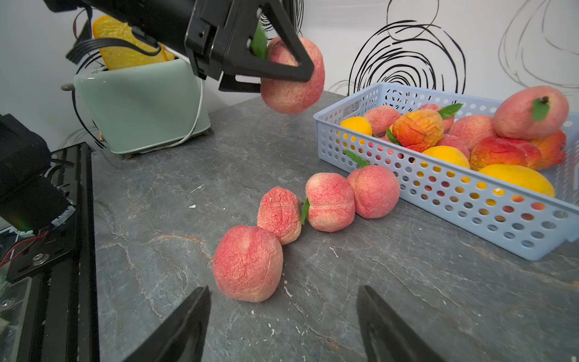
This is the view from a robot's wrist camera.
<question>Looking at this image, which object is closer to the gripper's fingertips: the peach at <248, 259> or the basket at <483, 204>?</question>
<answer>The peach.</answer>
<question>quick one: does the basket at <483, 204> move right or left to get to the green leaf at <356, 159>?</question>
<answer>Left.</answer>
<question>Would carrying the peach to the green leaf move it farther from the camera or closer to the camera?</question>
<answer>Farther.</answer>
<question>From the peach, is the green leaf down or up in the frame?</question>
<answer>Up.</answer>
